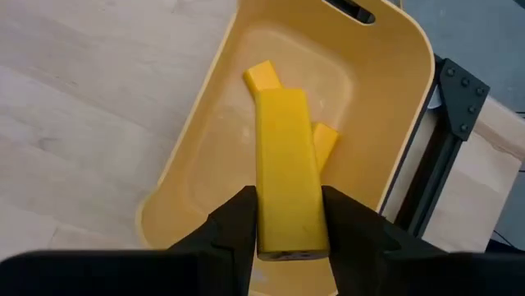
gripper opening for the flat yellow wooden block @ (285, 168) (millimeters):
22
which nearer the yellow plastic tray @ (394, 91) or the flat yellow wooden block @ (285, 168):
flat yellow wooden block
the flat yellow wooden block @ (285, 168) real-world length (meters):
0.067
